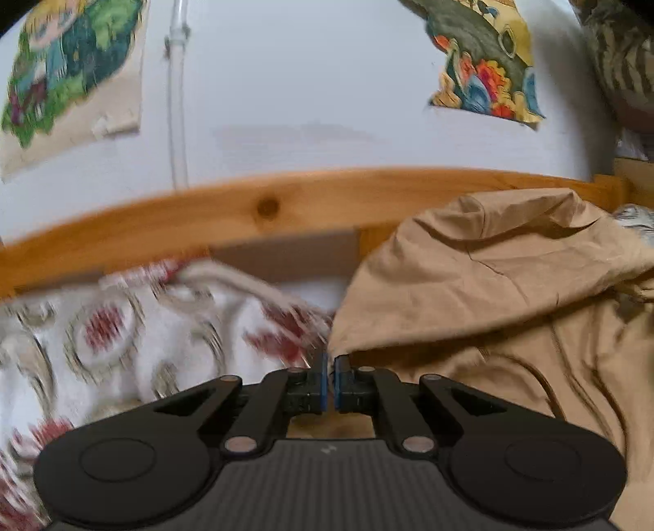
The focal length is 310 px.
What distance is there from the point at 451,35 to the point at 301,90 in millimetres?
245

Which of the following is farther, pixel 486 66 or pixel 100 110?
pixel 486 66

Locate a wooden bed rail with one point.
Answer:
(266, 208)

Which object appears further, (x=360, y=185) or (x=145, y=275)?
(x=360, y=185)

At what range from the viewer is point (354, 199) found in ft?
0.94

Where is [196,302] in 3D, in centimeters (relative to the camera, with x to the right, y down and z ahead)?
(-10.9, 1.7, 23.2)

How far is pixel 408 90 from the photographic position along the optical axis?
0.32 metres

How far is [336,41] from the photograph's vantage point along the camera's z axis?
284 mm

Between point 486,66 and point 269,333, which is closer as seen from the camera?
point 269,333

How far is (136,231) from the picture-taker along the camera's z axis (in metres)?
0.25

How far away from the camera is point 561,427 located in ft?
0.17

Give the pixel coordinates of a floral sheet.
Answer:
[123,327]

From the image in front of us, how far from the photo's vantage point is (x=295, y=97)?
300mm

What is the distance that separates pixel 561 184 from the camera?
0.34 m

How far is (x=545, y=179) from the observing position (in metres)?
0.33

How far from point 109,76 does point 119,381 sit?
0.35 meters

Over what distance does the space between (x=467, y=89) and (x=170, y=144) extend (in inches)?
15.60

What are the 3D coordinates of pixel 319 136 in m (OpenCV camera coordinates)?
(-0.012, -0.167, 0.321)

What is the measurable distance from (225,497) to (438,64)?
0.46m

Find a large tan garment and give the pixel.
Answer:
(491, 286)
